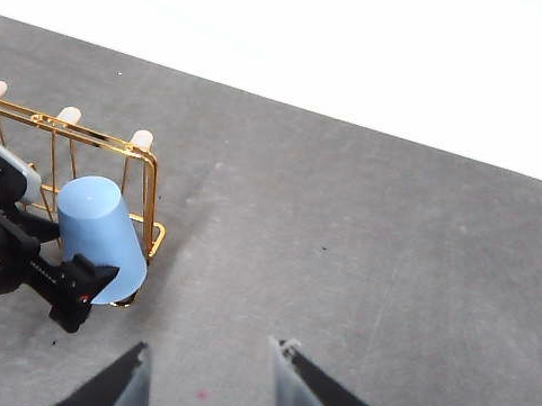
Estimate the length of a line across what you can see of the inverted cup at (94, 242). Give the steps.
Actual size ≈ 6.9 cm
Edge pixels: (62, 255), (134, 227)
Size in pixels = √((134 - 62)² + (255 - 227)²) = 77 px
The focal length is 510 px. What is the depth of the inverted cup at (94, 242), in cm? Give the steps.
Depth = focal length × actual size / size in pixels = 510 × 6.9 / 77 = 45.7 cm
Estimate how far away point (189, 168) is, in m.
0.698
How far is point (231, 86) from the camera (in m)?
0.829
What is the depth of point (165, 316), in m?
0.551
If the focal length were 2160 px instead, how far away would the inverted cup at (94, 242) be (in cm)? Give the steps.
Depth = focal length × actual size / size in pixels = 2160 × 6.9 / 77 = 193.6 cm
